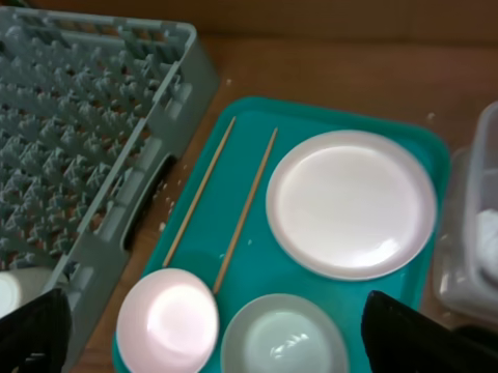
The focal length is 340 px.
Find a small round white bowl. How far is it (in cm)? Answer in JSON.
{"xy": [283, 338], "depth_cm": 36.7}
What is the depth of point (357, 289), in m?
0.370
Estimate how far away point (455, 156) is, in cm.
38.6
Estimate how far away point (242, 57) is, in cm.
56.6
